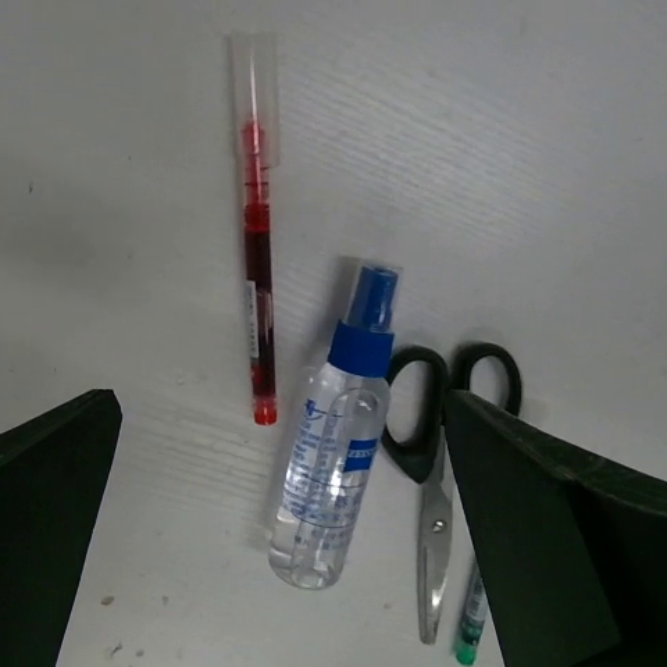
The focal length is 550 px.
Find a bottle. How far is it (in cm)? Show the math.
Location: (332, 437)
Edges: (290, 583), (383, 265)
Span in the image = √((383 - 290)² + (583 - 265)²) = 331 px
True span ≈ 13.1 cm
Depth = focal length · true span / span in the image = 550 · 13.1 / 331 = 21.8 cm
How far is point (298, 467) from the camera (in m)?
0.212
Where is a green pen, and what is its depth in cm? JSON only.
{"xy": [474, 605], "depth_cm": 26.0}
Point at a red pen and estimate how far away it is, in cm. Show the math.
Location: (256, 91)
Edges: (253, 34), (267, 424)
Span in the image = √((267 - 253)² + (424 - 34)²) = 390 px
True span ≈ 14.0 cm
Depth = focal length · true span / span in the image = 550 · 14.0 / 390 = 19.7 cm
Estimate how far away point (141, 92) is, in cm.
18.2
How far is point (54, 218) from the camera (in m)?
0.188
